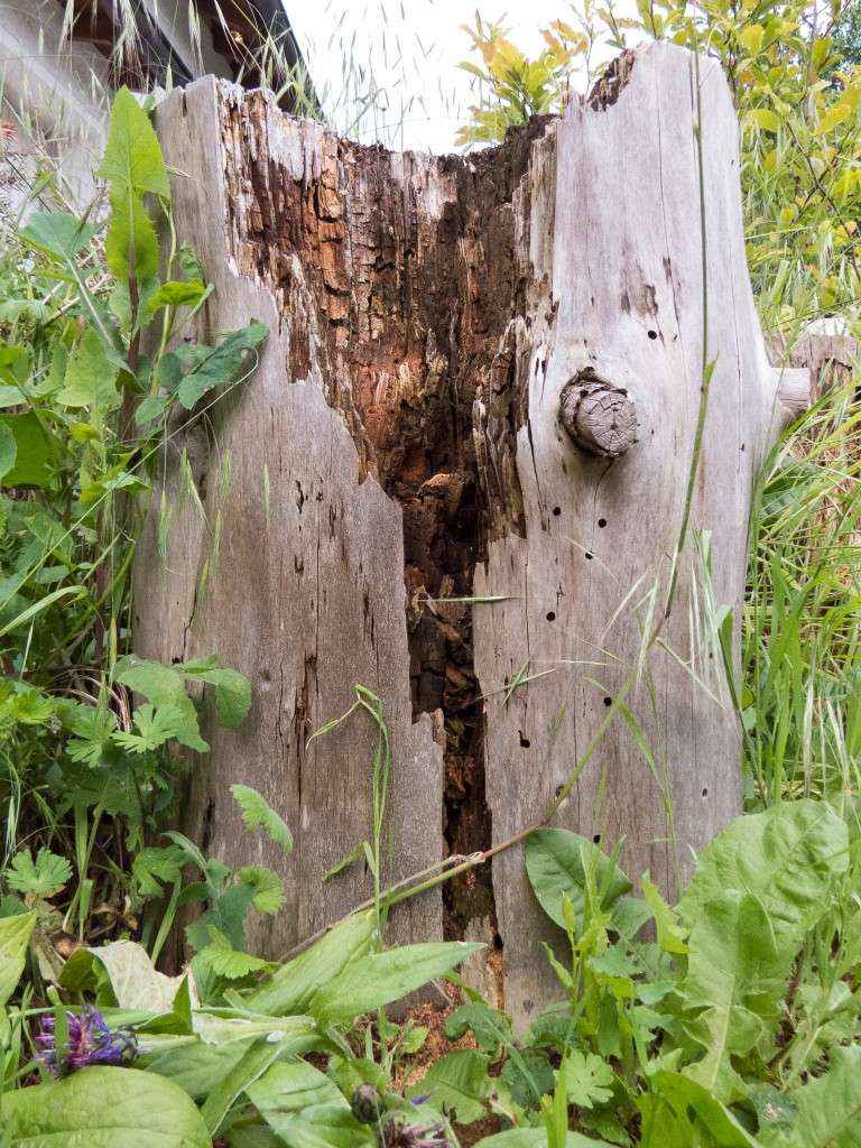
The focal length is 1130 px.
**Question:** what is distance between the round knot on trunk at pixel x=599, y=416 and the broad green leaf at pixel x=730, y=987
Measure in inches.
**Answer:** Roughly 13.2 in.

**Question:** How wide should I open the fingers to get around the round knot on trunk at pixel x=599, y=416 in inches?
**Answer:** Roughly 2.2 in.

